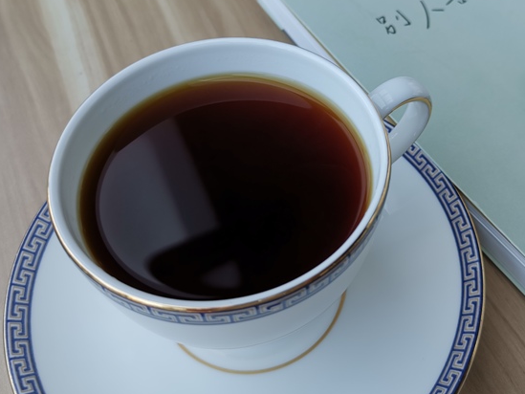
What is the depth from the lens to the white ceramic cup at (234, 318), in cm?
15.5
